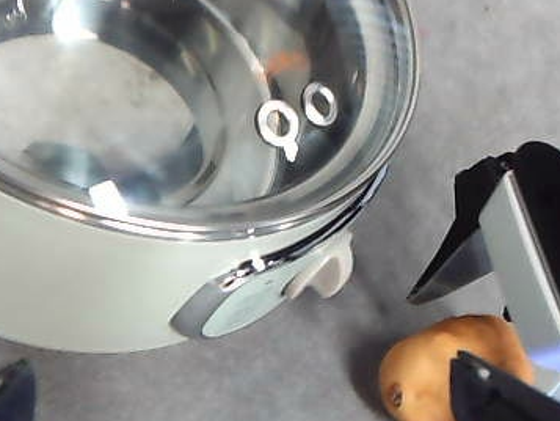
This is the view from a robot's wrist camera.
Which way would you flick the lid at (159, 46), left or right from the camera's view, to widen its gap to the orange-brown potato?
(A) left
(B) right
A
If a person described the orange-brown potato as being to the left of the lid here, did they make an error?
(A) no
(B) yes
B
